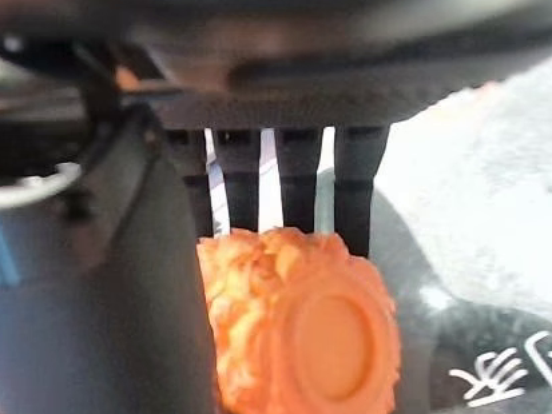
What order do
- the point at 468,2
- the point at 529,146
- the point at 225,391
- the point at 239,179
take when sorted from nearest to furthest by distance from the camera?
the point at 468,2 → the point at 225,391 → the point at 239,179 → the point at 529,146

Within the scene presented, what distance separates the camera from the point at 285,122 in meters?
0.078

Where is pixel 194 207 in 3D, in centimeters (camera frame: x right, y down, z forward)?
(-2.7, 0.0, 13.0)

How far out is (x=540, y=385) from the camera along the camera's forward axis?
12.1 centimetres

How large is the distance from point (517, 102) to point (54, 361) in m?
0.230

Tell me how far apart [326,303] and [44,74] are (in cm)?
8.1

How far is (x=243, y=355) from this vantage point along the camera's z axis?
91 millimetres

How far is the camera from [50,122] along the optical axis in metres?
0.049

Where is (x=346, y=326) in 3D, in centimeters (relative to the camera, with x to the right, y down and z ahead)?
(1.9, 3.2, 10.6)

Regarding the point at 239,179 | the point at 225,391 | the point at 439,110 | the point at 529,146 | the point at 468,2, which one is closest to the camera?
the point at 468,2

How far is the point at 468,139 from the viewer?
22.2 centimetres

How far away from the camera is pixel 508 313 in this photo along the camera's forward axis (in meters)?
0.143

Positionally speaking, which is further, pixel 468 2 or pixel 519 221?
pixel 519 221

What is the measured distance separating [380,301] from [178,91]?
8.1 centimetres

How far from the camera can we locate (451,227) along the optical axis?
0.191 m

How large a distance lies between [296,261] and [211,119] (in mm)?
45

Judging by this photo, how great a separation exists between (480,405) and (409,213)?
0.361 feet

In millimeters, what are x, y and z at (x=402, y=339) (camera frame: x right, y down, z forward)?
(54, 56, 169)

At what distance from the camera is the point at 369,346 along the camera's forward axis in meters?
0.108

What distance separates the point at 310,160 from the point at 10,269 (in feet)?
0.303

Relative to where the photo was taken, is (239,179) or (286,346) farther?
(239,179)

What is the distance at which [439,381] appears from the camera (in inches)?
5.74

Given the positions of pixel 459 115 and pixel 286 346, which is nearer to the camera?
pixel 286 346
